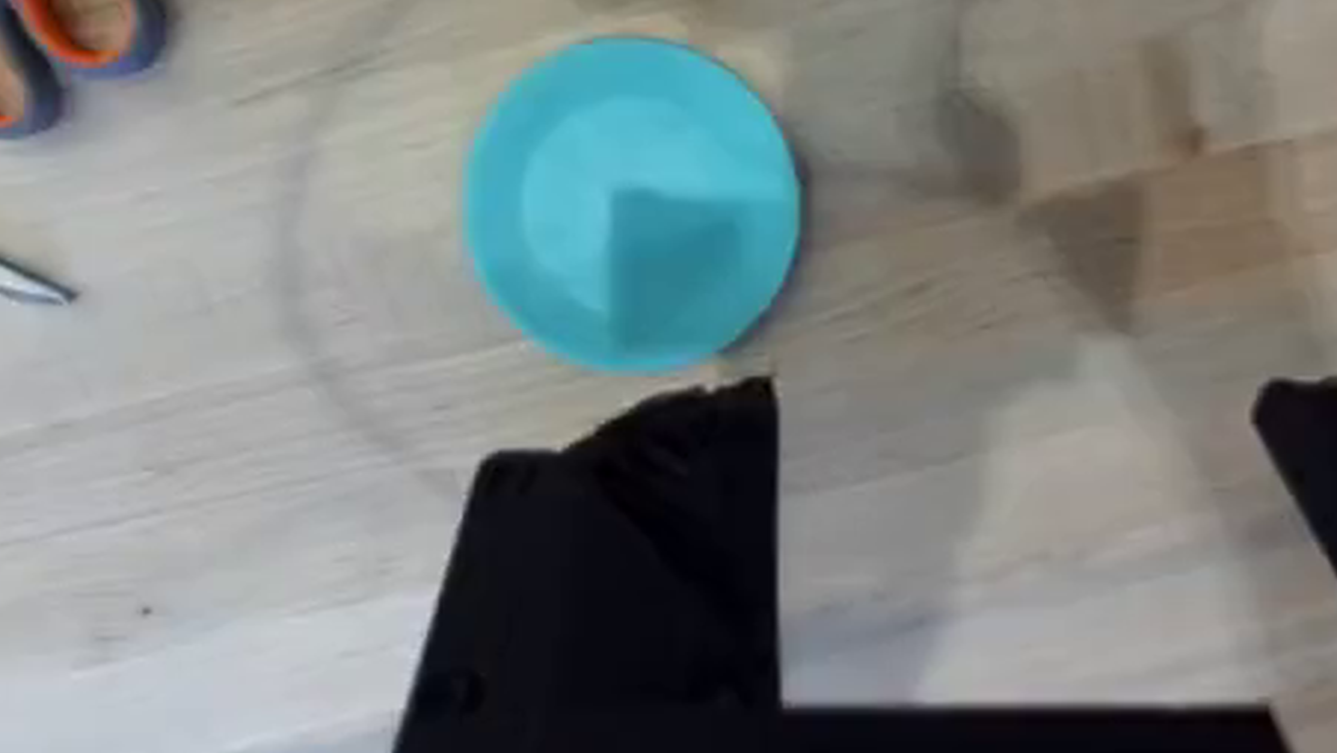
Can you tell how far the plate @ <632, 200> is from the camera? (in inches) 14.7 in.
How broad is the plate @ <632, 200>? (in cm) 11.4 cm.
